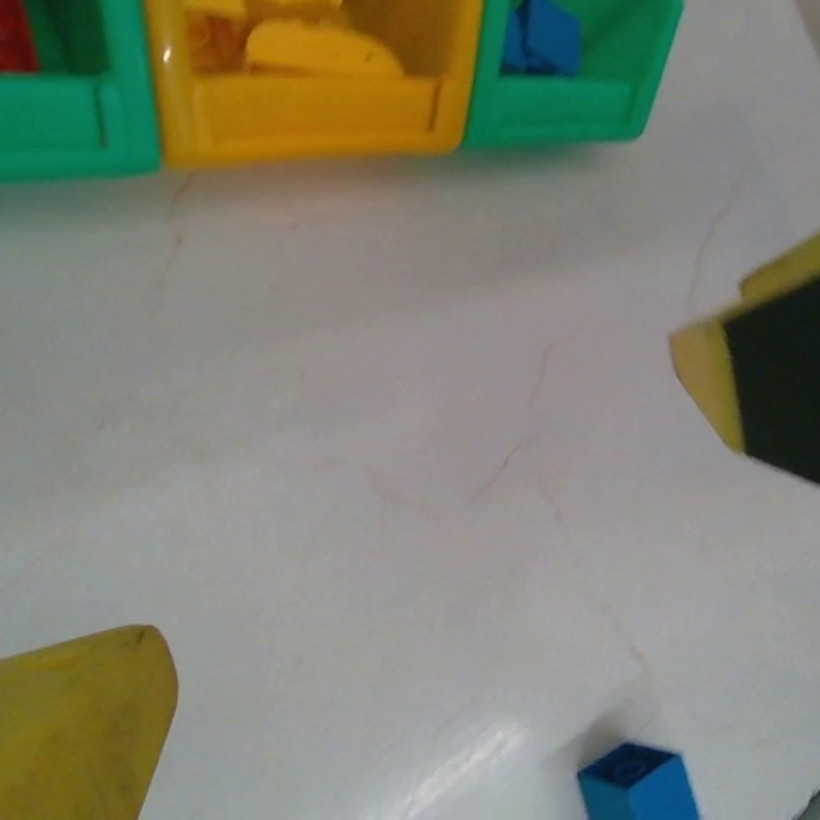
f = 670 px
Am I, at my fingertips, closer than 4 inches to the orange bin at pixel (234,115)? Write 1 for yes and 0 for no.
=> 0
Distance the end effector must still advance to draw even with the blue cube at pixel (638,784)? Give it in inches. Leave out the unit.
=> 3.9
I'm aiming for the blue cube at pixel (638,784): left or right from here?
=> right
